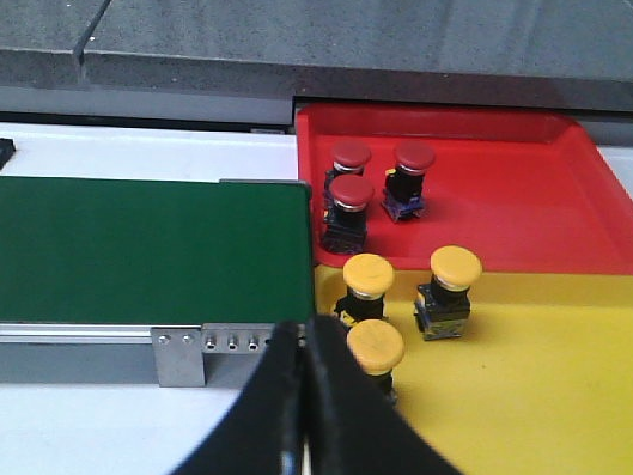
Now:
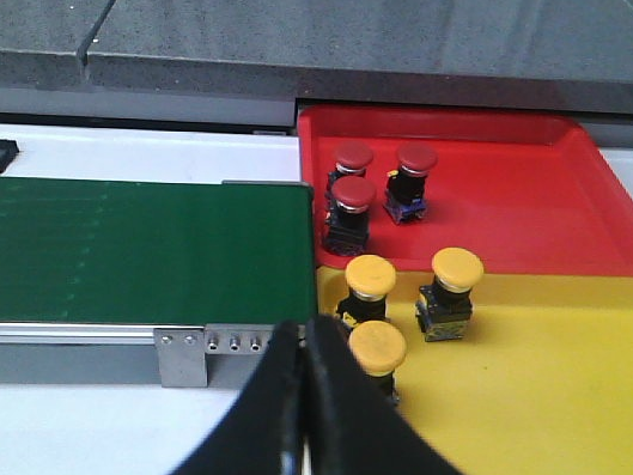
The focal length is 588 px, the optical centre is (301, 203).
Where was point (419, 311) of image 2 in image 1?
[417, 310]
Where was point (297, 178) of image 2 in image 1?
[295, 177]
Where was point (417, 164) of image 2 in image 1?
[414, 162]
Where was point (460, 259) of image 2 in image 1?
[458, 257]
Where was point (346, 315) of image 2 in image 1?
[344, 314]
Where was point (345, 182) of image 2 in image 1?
[342, 180]
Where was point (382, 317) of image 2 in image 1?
[380, 316]
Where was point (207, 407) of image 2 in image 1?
[206, 406]
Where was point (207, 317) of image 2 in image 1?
[205, 317]
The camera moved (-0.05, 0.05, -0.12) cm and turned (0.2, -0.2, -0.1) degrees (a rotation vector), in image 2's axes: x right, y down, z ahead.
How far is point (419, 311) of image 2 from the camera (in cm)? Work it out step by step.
In image 1: (417, 310)
Lens distortion: small
Without the rotation = (417, 310) rotated by (-0.2, 0.2, 0.1) degrees = (419, 312)
Shift in y = 312 - 311 = 1 px, too small to triangulate
Estimated depth ~ 47.5 cm
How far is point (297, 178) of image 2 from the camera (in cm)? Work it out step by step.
In image 1: (295, 177)
Lens distortion: small
Without the rotation = (295, 177) rotated by (-0.2, 0.2, 0.1) degrees = (297, 179)
Shift in y = 179 - 178 = 1 px, too small to triangulate
Estimated depth ~ 62.6 cm
